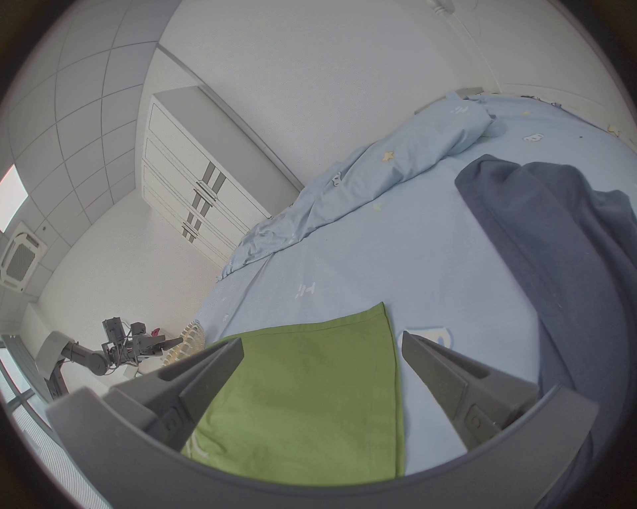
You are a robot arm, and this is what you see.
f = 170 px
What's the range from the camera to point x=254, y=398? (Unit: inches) 7.5 inches
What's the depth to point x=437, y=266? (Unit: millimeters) 174 millimeters
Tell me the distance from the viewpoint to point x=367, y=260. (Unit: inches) 10.5 inches
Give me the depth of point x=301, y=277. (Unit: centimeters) 37.2 centimeters
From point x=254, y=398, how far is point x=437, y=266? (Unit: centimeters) 29.6 centimeters
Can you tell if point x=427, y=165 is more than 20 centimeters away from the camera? Yep
